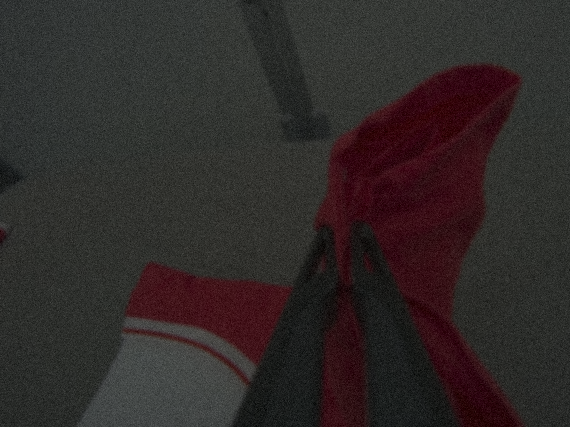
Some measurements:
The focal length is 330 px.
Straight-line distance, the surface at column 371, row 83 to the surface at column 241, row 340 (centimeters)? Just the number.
56.3

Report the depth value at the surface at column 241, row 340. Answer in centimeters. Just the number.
24.7

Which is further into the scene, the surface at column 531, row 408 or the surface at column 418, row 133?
surface at column 531, row 408

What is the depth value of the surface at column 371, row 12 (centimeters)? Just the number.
53.4

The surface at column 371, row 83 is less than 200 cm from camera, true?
yes

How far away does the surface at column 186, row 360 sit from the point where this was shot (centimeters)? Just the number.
25.6

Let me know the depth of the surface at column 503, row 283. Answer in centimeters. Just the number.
23.4

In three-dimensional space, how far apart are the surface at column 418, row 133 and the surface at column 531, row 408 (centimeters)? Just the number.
19.6

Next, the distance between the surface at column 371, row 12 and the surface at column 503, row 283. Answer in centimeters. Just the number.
50.1

